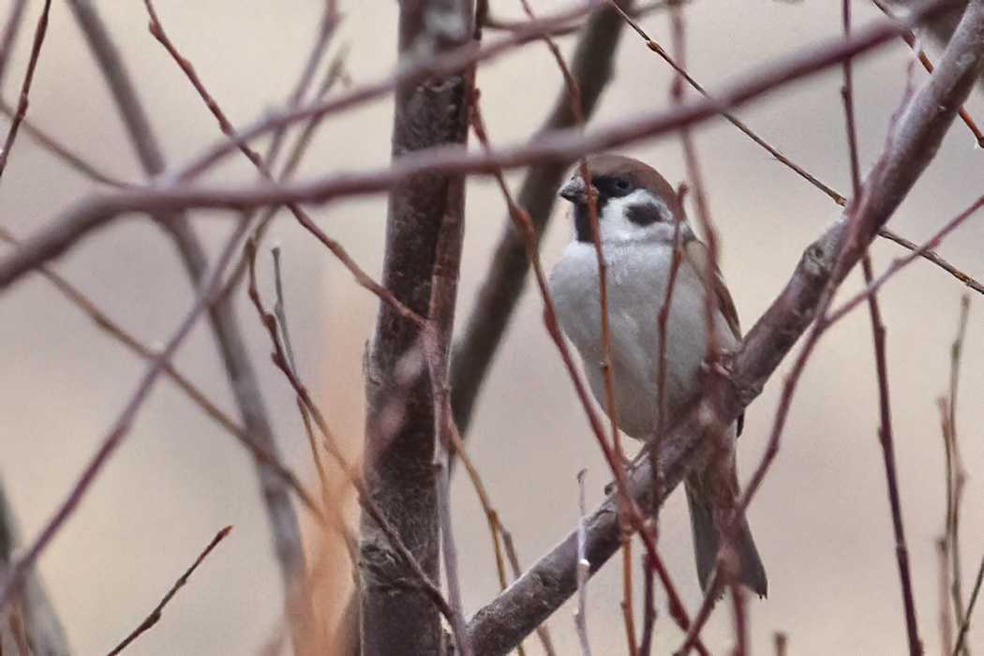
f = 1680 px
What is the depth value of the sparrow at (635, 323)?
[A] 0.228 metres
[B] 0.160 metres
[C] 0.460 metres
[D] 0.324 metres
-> C
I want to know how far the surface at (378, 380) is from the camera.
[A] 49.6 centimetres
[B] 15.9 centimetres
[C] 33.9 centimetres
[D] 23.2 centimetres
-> C
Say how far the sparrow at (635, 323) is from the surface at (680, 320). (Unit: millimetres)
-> 14 millimetres
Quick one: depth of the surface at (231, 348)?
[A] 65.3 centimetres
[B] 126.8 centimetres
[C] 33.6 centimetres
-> C
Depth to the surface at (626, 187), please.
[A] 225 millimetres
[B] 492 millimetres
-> B
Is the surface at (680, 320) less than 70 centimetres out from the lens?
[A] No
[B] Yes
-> B
